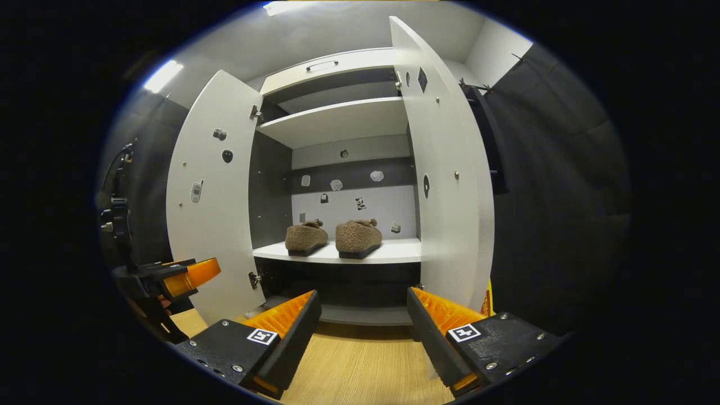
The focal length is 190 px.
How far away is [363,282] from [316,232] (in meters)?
0.317

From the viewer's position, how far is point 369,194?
2.220ft

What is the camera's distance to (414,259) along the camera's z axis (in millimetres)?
367

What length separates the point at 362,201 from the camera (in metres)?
0.681

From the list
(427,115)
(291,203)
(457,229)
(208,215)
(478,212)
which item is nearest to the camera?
(478,212)

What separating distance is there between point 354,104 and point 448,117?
1.250 ft

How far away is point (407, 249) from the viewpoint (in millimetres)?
444

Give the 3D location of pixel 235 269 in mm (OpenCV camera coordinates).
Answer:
(-343, 196, 375)

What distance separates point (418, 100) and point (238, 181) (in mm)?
489

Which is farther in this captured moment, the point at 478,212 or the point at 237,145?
the point at 237,145

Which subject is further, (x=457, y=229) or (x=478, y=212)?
(x=457, y=229)

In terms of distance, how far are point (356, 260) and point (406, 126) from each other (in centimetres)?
53.2

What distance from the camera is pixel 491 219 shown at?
0.363ft

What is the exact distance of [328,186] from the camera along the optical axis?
703 mm

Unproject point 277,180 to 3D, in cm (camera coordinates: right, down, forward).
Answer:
(-31.5, -11.3, 61.6)

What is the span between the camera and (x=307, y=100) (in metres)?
0.572

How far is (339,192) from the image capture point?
696 millimetres

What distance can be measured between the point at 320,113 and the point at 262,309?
0.740m

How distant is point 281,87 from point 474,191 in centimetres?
66.8

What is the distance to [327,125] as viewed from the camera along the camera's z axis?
54.2 cm

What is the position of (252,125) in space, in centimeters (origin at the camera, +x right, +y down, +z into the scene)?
(-34.9, -30.0, 44.5)

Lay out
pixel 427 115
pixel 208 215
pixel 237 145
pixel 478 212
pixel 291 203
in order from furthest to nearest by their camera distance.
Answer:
pixel 291 203, pixel 237 145, pixel 208 215, pixel 427 115, pixel 478 212

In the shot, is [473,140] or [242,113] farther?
[242,113]
